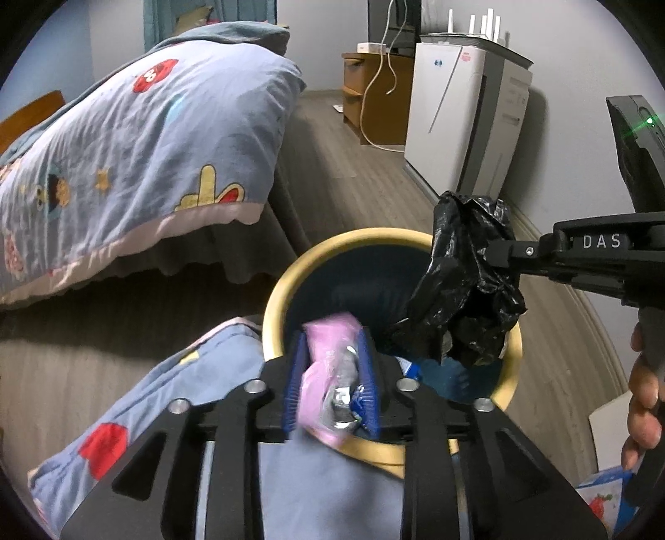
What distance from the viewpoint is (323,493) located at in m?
0.151

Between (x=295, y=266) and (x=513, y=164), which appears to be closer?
(x=295, y=266)

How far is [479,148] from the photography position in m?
0.598

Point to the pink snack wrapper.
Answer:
(328, 374)

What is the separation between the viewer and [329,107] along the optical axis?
72.21 inches

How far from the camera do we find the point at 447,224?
151 mm

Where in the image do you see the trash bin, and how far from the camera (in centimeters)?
(287, 287), 25.5 centimeters

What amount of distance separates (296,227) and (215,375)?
310mm

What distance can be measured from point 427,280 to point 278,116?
222mm

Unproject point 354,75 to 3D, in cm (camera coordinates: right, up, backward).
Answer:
(11.1, 104.0, -103.7)

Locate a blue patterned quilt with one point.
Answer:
(125, 150)

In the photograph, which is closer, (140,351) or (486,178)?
(140,351)

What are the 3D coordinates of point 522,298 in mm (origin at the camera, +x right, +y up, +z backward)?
(127, -16, -137)

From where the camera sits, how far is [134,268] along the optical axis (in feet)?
1.328

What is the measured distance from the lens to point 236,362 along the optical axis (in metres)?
0.224

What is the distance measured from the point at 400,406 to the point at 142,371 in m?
0.602

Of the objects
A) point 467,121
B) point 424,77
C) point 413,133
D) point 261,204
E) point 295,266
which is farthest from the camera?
point 413,133

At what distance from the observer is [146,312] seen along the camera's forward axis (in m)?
0.526

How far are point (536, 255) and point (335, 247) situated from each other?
0.712 feet

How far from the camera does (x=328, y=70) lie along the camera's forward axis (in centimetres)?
207.2
